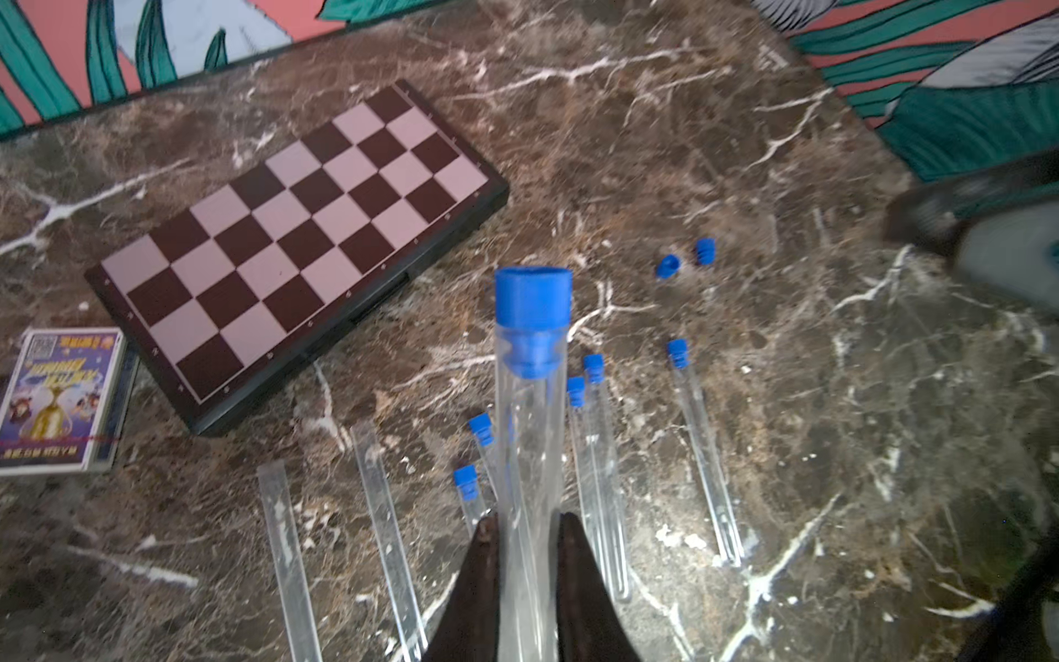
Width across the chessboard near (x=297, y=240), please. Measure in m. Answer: 0.147
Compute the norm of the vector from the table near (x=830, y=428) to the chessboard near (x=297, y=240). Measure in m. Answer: 0.453
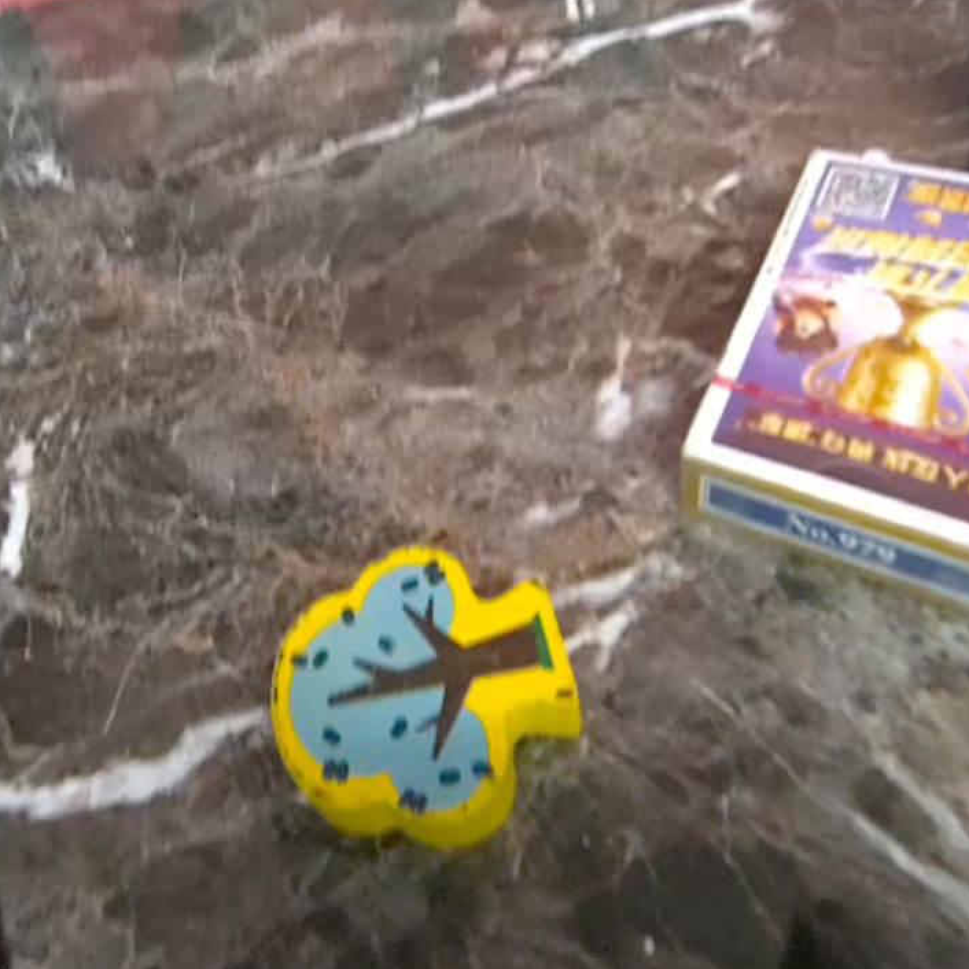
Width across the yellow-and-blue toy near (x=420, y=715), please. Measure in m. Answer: 0.048
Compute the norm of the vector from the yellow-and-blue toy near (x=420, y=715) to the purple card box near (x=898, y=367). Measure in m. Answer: 0.110
